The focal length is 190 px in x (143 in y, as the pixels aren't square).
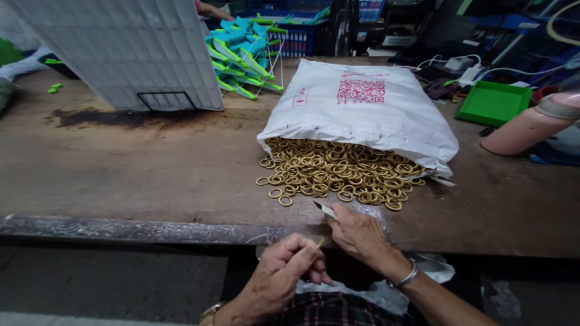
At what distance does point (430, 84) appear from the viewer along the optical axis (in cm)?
72.5

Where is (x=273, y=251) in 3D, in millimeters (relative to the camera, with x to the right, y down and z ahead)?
(-19, 135, 220)

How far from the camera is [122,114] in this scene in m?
0.634

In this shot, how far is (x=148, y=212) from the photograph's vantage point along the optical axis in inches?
14.72

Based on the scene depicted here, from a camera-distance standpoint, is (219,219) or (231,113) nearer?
(219,219)

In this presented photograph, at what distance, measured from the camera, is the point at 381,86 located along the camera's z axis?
60.8 cm

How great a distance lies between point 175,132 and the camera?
1.837 ft

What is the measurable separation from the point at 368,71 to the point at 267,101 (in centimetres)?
52.0

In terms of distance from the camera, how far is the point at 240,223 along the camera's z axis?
1.175ft

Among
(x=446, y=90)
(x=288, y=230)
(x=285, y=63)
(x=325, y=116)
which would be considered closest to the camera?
(x=288, y=230)

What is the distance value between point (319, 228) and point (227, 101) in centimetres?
64.4

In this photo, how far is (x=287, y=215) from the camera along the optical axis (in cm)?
36.9

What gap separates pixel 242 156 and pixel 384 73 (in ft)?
2.594

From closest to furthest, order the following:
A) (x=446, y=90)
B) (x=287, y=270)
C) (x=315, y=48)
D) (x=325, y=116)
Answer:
(x=287, y=270) → (x=325, y=116) → (x=446, y=90) → (x=315, y=48)

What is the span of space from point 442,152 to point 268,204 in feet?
1.336

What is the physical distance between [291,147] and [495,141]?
50.8 cm

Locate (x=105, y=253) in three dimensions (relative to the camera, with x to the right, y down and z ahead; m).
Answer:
(-0.918, 0.601, 0.924)

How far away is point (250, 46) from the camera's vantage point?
2.295 ft

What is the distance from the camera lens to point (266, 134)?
41.3 cm

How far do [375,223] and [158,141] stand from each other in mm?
598

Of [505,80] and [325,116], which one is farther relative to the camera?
[505,80]

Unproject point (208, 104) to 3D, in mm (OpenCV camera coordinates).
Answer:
(-272, -261, 624)

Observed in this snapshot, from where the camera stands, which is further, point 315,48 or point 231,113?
point 315,48
